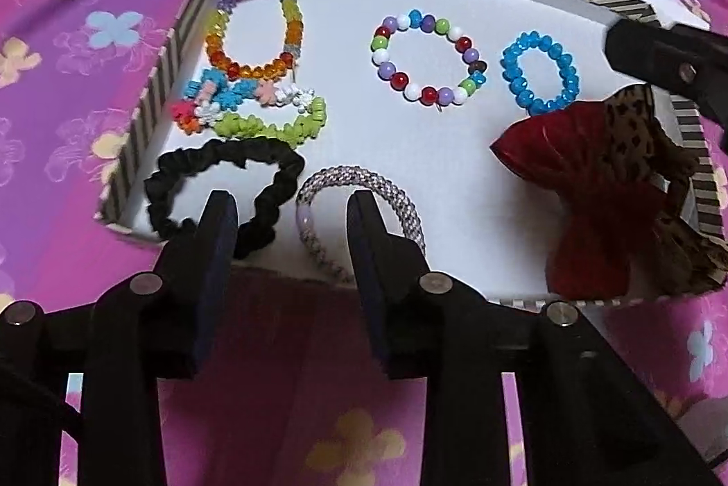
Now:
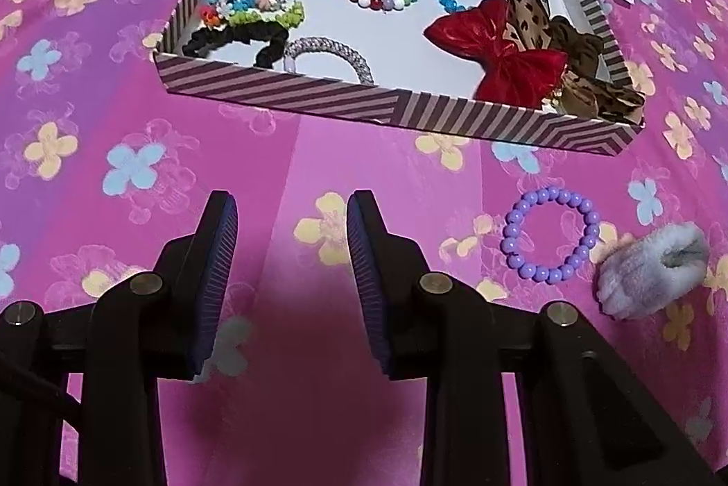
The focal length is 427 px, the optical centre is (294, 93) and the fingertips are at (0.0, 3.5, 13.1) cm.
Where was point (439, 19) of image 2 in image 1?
[515, 126]
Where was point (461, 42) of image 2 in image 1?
[544, 166]
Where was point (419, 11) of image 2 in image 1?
[484, 105]
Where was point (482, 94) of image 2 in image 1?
[566, 255]
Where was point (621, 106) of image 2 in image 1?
[708, 263]
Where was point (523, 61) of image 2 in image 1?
[617, 203]
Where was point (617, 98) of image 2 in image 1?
[706, 253]
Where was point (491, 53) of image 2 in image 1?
[582, 189]
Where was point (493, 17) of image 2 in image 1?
[587, 134]
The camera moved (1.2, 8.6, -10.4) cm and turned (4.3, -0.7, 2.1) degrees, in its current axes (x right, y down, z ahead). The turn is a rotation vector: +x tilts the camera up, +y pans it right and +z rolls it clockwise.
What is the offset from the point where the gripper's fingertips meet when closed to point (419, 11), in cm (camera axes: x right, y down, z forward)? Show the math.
Same point in image 1: (484, 105)
Lens distortion: small
Without the rotation = (484, 105) rotated by (-4.3, 0.7, -2.1) degrees = (492, 130)
Parallax in y = 130 - 11 = 119 px
Pixels from centre = 130 - 93 = 37 px
Depth = (focal length * move down - pixels from centre * move ahead) / parallax = (427 * 8.6 - 37 * (-10.4)) / 119 = (3672.2 - (-384.8)) / 119 = 4057 / 119 = 34.1 cm
Right of the camera: about 10.4 cm
Down from the camera: about -6.8 cm
Offset = (right, down, depth) - fingertips = (10.4, -6.8, 34.1) - (0.0, 3.5, 13.1) = (10.4, -10.3, 21.0) cm
Between the fingers? no
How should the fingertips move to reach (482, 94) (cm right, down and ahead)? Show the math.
Same point in image 1: (566, 255)
Lens distortion: too large to triangulate
Depth by eye: about 26.4 cm
Right of the camera: about 12.5 cm
Down from the camera: about 0.1 cm
Offset = (right, down, depth) - fingertips = (12.5, 0.1, 26.4) - (0.0, 3.5, 13.1) = (12.5, -3.4, 13.3) cm
Between the fingers? no
